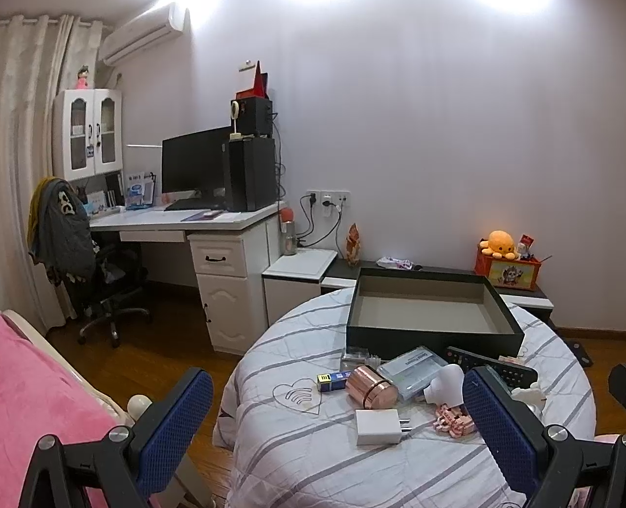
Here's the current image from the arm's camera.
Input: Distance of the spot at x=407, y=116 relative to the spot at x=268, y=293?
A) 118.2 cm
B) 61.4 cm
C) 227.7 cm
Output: A
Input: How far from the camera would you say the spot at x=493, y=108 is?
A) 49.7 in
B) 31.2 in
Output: A
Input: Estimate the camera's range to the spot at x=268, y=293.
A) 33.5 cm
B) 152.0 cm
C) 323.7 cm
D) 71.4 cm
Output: B
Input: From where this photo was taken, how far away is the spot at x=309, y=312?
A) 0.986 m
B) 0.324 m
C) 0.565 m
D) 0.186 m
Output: C
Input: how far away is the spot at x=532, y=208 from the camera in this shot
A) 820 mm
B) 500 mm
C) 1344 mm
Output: C
